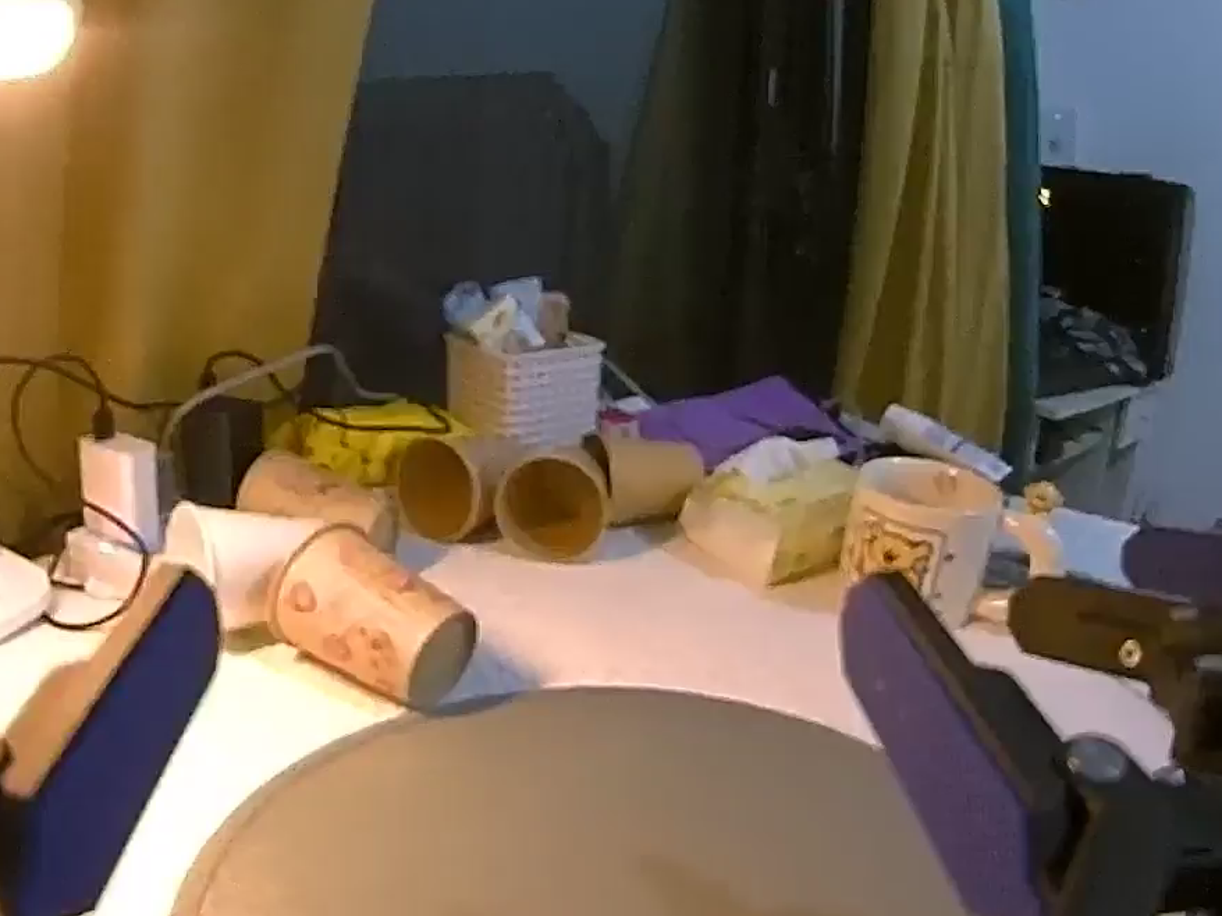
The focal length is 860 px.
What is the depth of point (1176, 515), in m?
1.721
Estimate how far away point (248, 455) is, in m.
0.528
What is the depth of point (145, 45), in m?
0.437
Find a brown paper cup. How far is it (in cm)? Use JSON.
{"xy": [355, 610], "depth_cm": 37.6}
